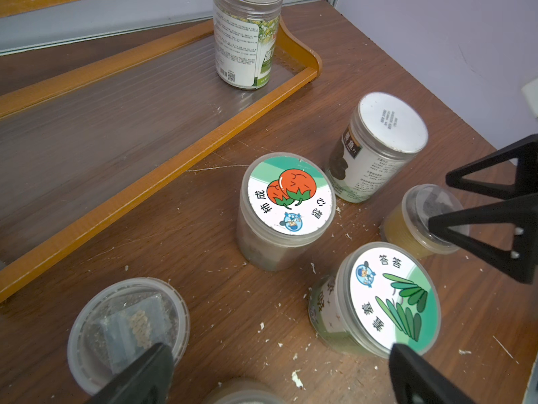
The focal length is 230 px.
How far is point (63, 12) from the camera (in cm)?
31.8
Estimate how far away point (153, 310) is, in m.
0.158
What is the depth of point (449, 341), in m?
0.265
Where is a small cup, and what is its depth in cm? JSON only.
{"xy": [363, 318], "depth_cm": 16.5}
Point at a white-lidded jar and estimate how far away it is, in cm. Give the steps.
Pixel: (383, 139)
Endpoints: (349, 124), (395, 173)
Size in the image = sqrt((395 - 349)^2 + (173 - 124)^2) = 67 px
Actual size: about 7.5 cm
Depth = focal length * actual size / size in the image = 230 * 7.5 / 67 = 25.7 cm
